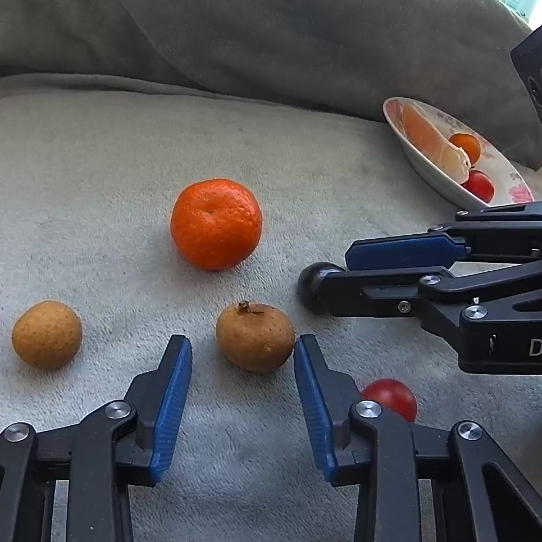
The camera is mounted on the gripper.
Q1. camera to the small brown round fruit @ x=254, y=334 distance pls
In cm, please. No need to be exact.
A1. 12 cm

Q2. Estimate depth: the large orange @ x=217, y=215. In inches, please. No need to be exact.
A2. 5 in

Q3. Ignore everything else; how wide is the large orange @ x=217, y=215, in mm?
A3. 39 mm

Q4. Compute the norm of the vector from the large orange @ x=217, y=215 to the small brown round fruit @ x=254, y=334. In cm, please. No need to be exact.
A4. 5 cm

